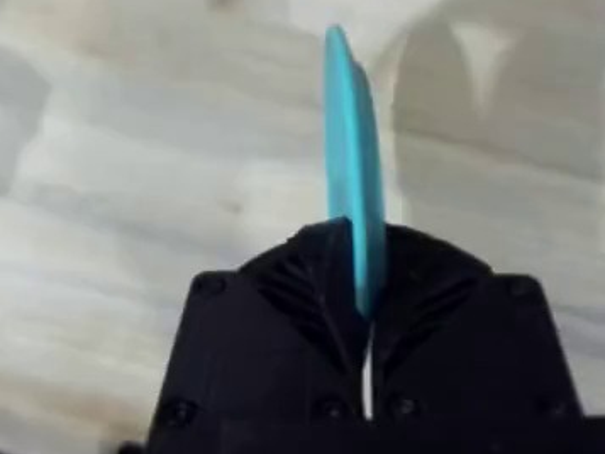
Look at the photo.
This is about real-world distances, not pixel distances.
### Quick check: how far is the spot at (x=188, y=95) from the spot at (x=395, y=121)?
13.3 cm

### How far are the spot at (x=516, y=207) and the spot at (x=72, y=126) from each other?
29.4 cm

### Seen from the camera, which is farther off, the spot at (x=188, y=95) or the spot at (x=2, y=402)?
the spot at (x=2, y=402)

